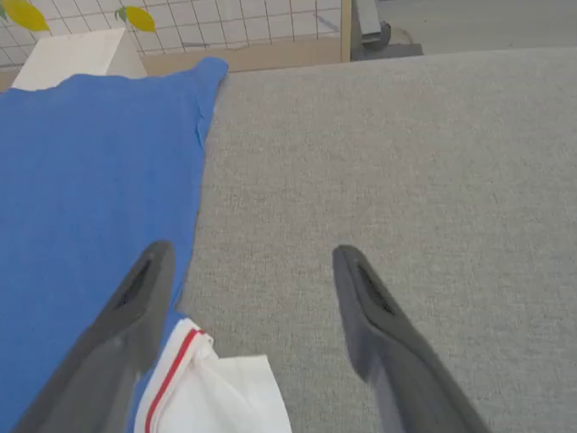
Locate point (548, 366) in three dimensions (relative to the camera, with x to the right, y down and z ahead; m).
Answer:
(0.136, 0.079, 0.233)

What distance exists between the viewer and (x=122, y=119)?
37.7 cm

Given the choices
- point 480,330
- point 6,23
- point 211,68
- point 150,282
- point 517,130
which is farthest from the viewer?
point 6,23

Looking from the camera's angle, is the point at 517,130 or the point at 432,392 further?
the point at 517,130

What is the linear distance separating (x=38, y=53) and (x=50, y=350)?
85.9 centimetres

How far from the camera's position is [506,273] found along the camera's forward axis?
0.261 metres

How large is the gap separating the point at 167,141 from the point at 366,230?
0.605ft

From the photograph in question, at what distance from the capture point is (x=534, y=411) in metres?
0.222

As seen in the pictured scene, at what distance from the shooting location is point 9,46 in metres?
0.911

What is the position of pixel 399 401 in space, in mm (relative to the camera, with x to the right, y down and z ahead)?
(18, 31, 73)

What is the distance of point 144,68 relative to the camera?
0.957m

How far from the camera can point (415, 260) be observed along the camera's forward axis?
0.268 meters

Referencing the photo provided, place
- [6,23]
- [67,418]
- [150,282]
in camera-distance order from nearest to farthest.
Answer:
1. [67,418]
2. [150,282]
3. [6,23]

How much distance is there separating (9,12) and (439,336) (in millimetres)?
1044

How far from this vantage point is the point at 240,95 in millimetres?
384

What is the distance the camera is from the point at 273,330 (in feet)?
0.820

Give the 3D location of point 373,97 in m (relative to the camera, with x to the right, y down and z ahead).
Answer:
(0.072, -0.101, 0.363)

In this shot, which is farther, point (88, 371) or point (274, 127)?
point (274, 127)

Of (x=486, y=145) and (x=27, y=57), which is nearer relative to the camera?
(x=486, y=145)

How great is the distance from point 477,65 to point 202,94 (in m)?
0.246

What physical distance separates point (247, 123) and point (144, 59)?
28.35 inches

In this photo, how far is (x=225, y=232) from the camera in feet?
0.947

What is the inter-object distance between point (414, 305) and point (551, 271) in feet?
0.273
